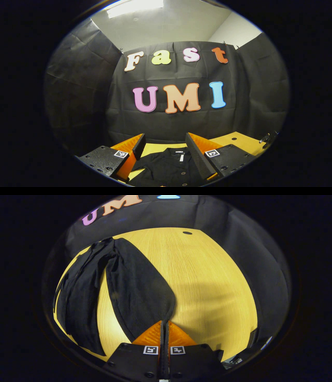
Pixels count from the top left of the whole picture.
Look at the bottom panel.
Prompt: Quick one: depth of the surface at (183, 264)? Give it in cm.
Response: 21.8 centimetres.

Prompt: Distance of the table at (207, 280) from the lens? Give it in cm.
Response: 19.3 centimetres.

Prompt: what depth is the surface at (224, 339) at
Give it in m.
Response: 0.131 metres.

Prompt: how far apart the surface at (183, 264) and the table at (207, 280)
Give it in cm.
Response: 8.3 centimetres.

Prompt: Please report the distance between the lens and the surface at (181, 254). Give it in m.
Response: 0.241 metres.

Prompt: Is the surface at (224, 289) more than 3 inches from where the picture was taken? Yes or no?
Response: Yes.

